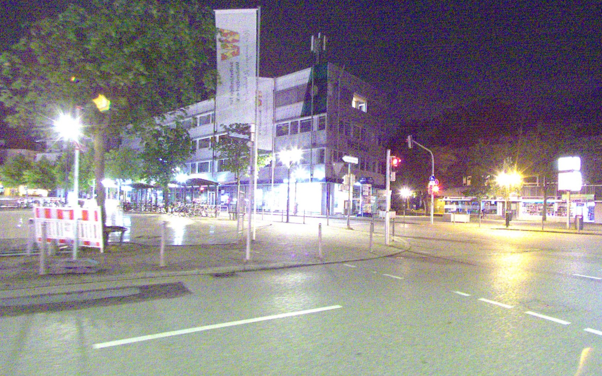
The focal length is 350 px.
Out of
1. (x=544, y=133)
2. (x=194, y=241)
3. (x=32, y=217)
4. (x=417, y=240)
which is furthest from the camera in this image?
(x=544, y=133)

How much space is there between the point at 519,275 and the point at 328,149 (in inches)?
1289

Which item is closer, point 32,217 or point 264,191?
point 32,217

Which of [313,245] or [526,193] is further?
[526,193]

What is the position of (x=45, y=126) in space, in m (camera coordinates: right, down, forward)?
(-6.26, -1.44, 8.50)

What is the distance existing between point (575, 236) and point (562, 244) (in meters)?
5.16

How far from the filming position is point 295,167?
134 feet

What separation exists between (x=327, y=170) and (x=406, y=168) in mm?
15689

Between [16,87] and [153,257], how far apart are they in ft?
14.8

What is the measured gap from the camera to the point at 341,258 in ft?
29.8

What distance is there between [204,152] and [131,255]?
46.5 m

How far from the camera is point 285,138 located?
4187cm

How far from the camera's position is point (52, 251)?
25.7 feet

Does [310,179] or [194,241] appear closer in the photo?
[194,241]

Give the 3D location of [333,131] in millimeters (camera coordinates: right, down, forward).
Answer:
(3617, -5987, 39363)

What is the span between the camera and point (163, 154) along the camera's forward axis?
2998cm

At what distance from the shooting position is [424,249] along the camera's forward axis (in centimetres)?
1141

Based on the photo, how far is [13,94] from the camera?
7.75 m

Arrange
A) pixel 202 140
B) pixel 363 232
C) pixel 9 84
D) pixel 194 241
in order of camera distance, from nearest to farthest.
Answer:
pixel 9 84 → pixel 194 241 → pixel 363 232 → pixel 202 140

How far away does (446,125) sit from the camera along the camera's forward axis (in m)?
72.7

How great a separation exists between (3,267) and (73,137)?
2686 mm

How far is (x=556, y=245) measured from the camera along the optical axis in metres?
13.7

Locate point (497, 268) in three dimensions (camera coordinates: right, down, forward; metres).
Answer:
(4.55, 1.79, 8.19)
